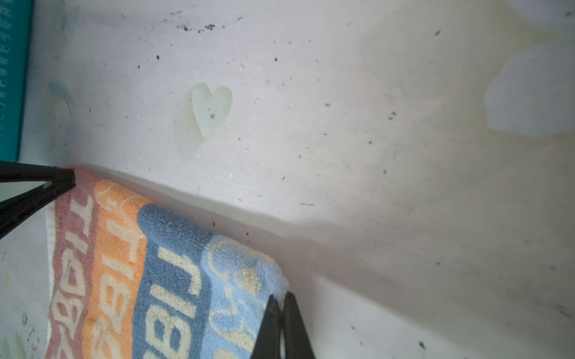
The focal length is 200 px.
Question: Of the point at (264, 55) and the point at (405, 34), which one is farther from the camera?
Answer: point at (264, 55)

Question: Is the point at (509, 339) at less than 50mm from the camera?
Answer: no

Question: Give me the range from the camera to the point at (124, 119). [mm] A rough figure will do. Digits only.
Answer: 165

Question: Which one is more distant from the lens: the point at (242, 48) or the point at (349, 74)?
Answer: point at (242, 48)

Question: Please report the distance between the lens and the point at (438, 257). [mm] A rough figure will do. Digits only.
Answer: 90

